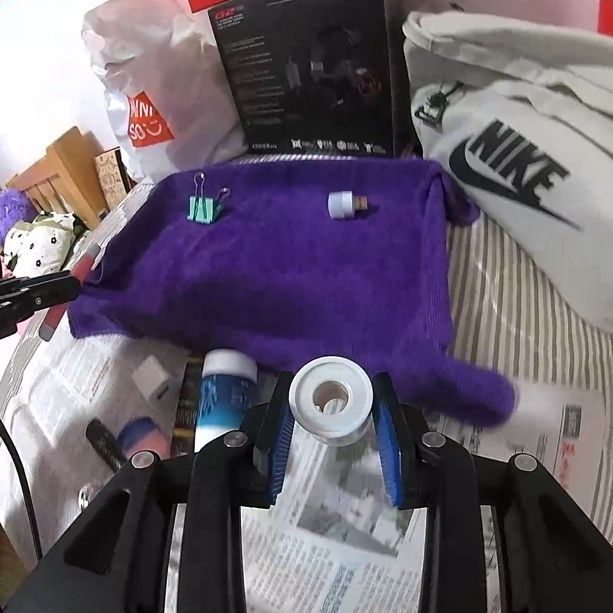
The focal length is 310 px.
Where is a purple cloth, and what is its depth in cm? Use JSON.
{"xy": [282, 284], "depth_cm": 24.1}
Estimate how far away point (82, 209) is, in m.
0.69
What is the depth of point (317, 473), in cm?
16.0
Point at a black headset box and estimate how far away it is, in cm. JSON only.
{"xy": [312, 53], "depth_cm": 25.1}
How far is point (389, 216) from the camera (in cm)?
27.0
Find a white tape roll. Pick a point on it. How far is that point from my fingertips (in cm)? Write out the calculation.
Where the fingertips would meet: pixel (337, 388), depth: about 12.9 cm
White tape roll: pixel (329, 378), depth: about 10.0 cm
Forward = object depth - fingertip depth = 10.0 - 12.9 = -2.9 cm
Right of the fingertips: about -0.3 cm
Down from the fingertips: about -1.1 cm
Distance = sqrt(forward^2 + right^2 + down^2) = sqrt((-2.9)^2 + (-0.3)^2 + (-1.1)^2) = 3.1 cm
